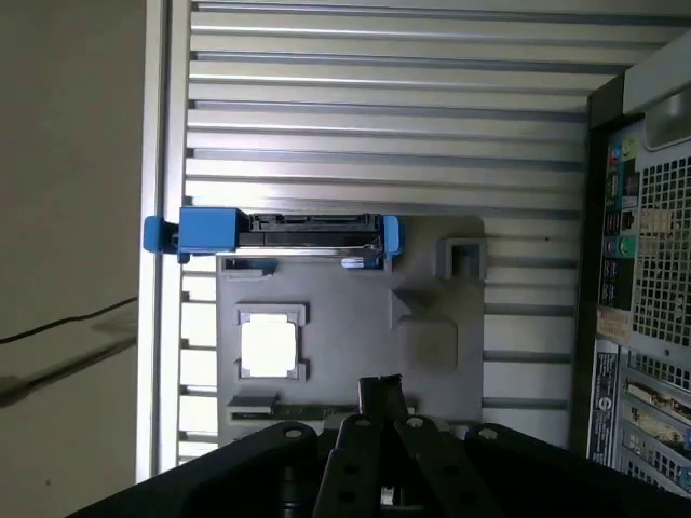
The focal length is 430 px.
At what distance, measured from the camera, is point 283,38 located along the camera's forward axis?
1.166 ft

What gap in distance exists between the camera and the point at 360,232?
20.0 cm

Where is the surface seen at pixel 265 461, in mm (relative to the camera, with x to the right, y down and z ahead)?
(-18, 45, 97)

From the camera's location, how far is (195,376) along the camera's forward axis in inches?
14.16

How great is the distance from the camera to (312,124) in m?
0.35

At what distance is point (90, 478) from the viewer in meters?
1.17

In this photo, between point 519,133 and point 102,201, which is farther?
point 102,201

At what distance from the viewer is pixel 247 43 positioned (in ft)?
1.17

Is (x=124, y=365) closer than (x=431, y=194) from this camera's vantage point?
No

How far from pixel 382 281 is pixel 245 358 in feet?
0.41

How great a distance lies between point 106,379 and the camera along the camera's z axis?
1178 mm

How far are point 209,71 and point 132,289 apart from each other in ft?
3.19

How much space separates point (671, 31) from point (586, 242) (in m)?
0.19

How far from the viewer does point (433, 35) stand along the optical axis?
352 millimetres

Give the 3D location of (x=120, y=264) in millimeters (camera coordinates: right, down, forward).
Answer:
(-625, 0, 1183)

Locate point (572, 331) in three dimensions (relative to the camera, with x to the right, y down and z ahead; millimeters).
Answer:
(187, 55, 349)

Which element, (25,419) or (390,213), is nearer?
(390,213)

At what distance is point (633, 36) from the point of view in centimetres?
34.9

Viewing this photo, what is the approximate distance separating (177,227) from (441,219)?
0.21 metres

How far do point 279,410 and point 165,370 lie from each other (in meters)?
0.10

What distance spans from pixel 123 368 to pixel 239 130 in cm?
104.7
